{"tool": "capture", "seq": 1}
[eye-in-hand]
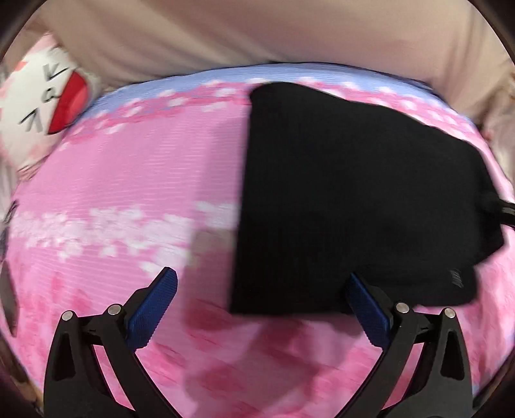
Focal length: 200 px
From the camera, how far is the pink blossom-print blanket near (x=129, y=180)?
196 millimeters

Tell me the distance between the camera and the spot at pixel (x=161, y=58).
318 millimeters

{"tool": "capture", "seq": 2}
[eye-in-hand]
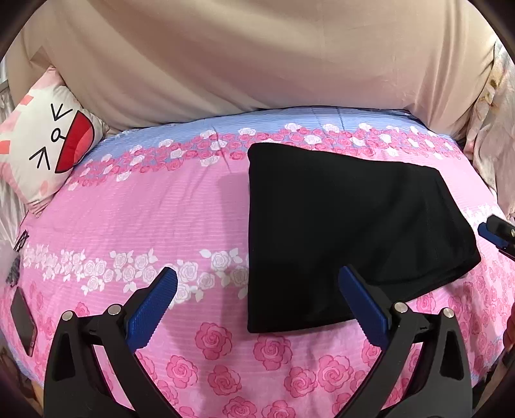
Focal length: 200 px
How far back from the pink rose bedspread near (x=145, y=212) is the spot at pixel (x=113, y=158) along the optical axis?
131 millimeters

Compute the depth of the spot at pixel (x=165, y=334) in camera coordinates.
157 millimeters

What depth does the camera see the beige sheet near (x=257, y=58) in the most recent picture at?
296 millimeters

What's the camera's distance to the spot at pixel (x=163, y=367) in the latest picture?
132 millimeters

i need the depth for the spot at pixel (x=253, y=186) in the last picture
239 millimeters

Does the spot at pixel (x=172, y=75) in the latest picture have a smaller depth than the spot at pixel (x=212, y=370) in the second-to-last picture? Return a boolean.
false

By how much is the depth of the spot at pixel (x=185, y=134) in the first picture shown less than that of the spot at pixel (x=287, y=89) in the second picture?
143 millimeters

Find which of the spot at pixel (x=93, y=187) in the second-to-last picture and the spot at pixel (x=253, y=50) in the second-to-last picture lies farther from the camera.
the spot at pixel (x=253, y=50) in the second-to-last picture

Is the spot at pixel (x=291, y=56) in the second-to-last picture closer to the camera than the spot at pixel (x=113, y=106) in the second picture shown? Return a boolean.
true

